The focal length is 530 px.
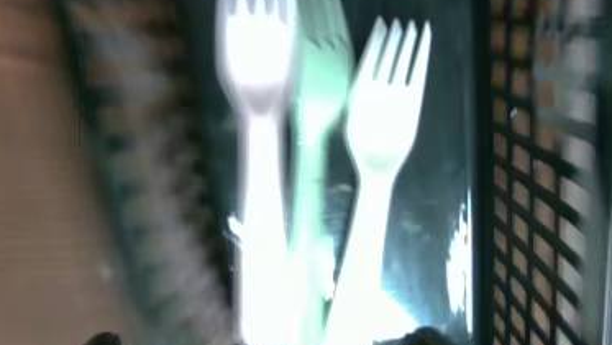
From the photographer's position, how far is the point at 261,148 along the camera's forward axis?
0.653 ft

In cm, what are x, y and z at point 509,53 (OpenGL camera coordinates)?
(6.6, 3.9, -17.5)

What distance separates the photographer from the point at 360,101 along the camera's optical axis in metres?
0.191

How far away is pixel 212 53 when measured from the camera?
18.9cm

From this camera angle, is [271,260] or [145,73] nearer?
[145,73]

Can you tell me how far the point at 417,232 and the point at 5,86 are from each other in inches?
6.67

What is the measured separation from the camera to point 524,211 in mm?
181

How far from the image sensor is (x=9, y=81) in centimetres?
19.5

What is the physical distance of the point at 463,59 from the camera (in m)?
0.193

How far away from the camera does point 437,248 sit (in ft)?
0.720

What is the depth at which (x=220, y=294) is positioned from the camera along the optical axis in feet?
0.697

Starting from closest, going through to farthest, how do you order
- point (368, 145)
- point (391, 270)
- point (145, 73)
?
1. point (145, 73)
2. point (368, 145)
3. point (391, 270)

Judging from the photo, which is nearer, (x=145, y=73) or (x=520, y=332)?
(x=145, y=73)

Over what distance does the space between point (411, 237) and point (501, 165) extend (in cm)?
4.7

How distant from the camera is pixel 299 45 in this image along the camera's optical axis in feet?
0.608

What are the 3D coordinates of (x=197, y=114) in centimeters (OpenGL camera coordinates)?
(-4.0, 2.2, -19.5)

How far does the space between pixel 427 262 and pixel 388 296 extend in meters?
0.022

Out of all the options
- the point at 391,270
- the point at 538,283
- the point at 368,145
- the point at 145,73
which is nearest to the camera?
the point at 145,73

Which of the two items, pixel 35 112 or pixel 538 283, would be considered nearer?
pixel 538 283

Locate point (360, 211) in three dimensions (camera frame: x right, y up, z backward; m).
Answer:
(0.021, -0.015, -0.209)

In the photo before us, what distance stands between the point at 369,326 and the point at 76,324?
130 mm

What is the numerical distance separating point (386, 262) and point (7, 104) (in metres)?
0.161

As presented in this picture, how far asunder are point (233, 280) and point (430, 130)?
99 millimetres
